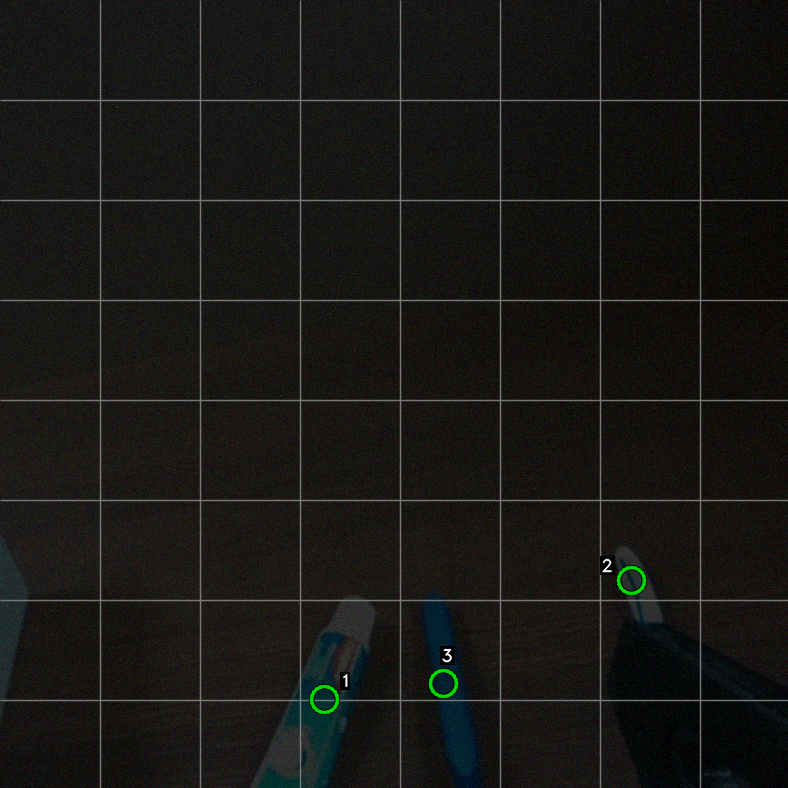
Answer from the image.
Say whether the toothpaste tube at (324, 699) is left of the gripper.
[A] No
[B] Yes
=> A
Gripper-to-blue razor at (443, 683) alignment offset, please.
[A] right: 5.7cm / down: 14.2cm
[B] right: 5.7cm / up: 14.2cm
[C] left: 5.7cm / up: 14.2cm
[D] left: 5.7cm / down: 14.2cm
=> A
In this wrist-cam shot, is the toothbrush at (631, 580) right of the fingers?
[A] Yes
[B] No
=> A
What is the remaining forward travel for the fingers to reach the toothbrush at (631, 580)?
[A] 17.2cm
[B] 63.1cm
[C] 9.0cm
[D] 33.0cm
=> A
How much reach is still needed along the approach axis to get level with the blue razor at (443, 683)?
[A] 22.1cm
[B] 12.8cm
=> B
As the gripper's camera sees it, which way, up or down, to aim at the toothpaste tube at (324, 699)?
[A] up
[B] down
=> B
